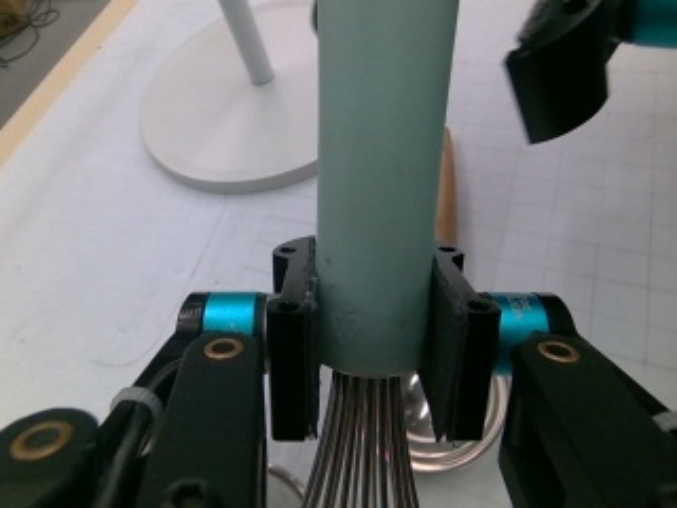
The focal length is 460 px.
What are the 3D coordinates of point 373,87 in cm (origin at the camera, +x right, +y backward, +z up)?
(0.6, -7.5, 2.7)

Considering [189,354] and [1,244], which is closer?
[189,354]

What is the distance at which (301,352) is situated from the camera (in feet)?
0.25

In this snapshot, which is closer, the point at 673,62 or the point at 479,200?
the point at 479,200

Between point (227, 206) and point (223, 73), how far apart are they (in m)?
0.13

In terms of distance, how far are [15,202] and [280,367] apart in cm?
37.7

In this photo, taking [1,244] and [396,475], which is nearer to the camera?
[396,475]

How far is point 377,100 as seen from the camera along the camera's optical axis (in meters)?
0.08

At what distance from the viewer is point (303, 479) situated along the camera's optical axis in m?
0.22

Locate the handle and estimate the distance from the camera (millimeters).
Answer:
(388,159), 79 millimeters

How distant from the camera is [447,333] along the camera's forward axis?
82mm

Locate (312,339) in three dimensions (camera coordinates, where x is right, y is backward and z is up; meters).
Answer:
(-0.005, -0.080, -0.015)

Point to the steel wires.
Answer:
[362,445]

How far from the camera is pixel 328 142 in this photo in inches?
3.23

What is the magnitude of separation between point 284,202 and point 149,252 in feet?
0.32

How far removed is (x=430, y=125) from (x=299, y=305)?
39 millimetres

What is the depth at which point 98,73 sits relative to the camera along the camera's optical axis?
1.393ft

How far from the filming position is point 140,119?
0.35m

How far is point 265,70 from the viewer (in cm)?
34.4
